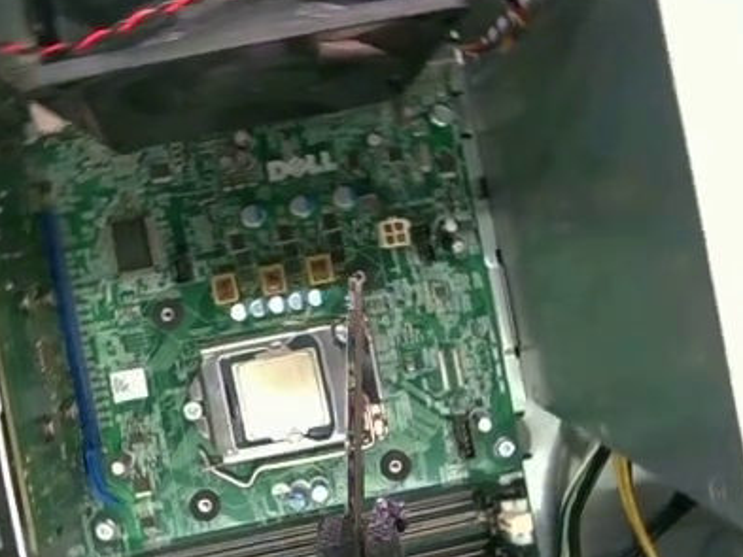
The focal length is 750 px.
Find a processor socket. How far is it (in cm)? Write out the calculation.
Location: (273, 391)
Edges: (263, 336), (283, 455)
Size in the image = √((283 - 263)² + (455 - 336)²) = 121 px
True size ≈ 4.6 cm
Distance = focal length · true size / size in the image = 750 · 4.6 / 121 = 28.5 cm
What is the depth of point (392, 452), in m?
0.29
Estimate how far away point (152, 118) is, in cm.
21.1
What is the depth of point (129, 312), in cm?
28.7
